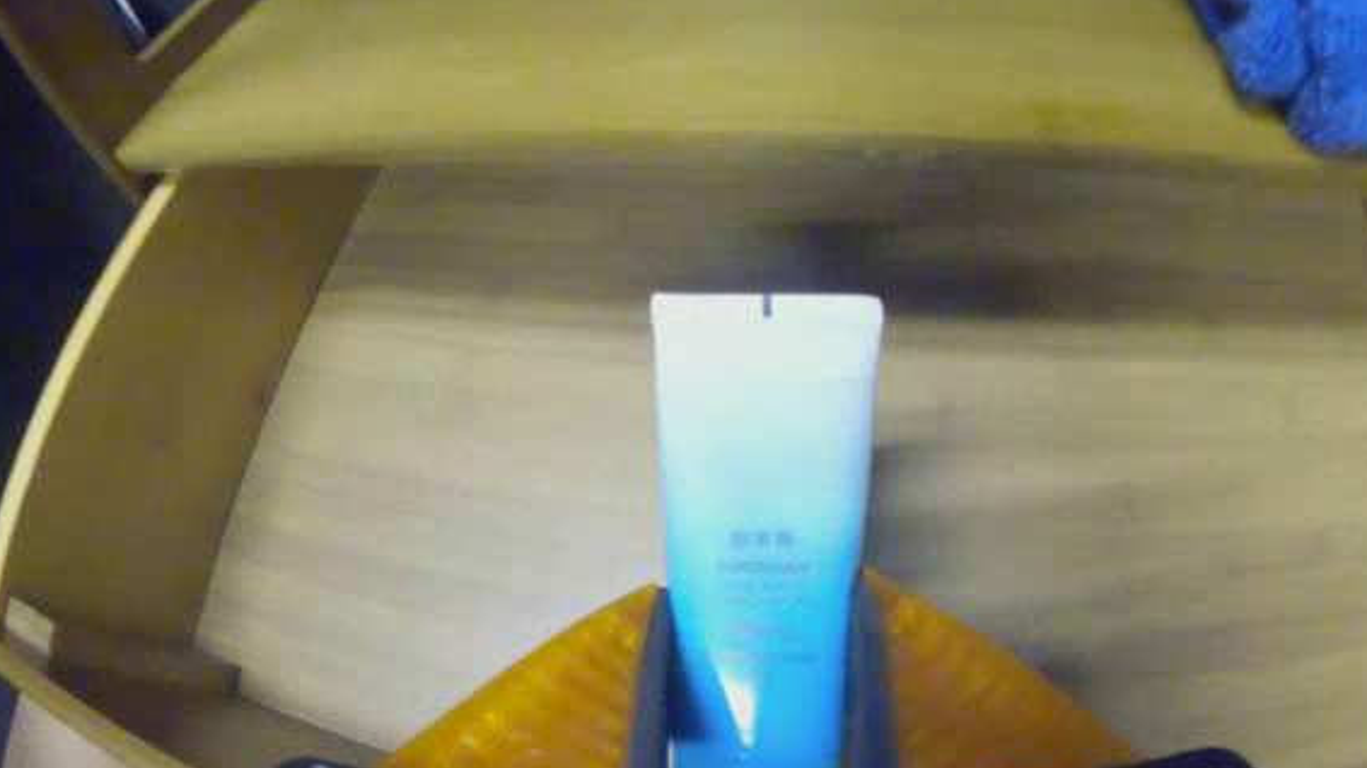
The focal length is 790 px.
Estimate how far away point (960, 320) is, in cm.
29.0
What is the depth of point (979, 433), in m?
0.27
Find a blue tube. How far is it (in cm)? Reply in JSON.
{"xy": [759, 353], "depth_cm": 12.1}
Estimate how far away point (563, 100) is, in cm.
20.0
